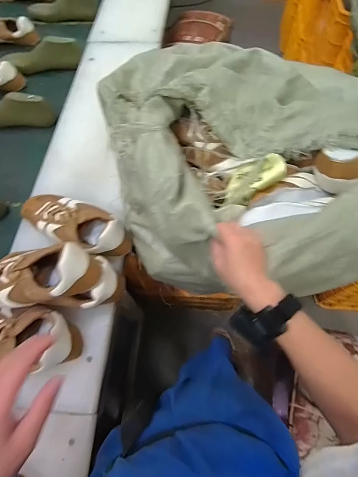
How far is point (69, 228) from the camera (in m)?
0.592
